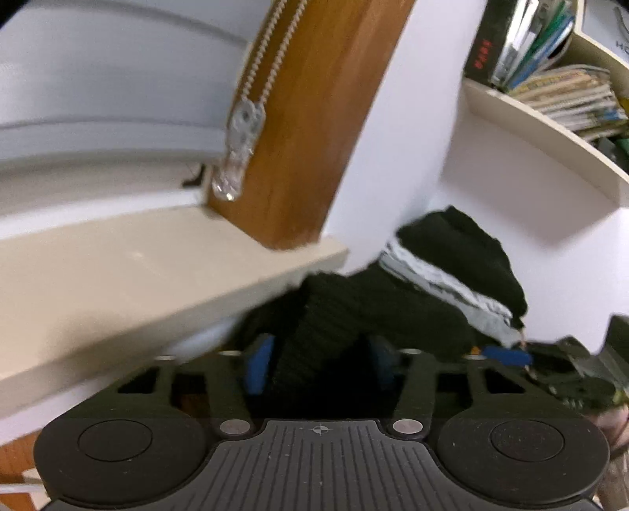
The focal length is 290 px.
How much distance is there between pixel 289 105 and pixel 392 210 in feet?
1.199

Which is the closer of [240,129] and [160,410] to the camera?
[160,410]

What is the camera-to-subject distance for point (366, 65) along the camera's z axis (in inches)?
8.39

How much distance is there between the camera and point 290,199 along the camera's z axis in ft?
0.841

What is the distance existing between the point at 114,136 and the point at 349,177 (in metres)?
0.264

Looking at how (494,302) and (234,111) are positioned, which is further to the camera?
(494,302)

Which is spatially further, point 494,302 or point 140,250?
point 494,302

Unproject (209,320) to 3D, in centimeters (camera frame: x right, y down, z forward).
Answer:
(-8.0, 3.7, 19.9)

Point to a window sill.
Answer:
(118, 283)

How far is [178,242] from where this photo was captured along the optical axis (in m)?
0.229

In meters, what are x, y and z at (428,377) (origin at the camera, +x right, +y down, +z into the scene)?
(0.032, 0.032, 0.080)

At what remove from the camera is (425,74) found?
349 millimetres

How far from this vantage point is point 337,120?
234mm

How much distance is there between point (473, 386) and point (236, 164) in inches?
9.51

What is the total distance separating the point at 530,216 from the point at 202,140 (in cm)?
80.6

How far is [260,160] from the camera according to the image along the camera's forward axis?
0.248 metres

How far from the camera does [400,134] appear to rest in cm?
39.8

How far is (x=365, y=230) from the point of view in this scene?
488 mm
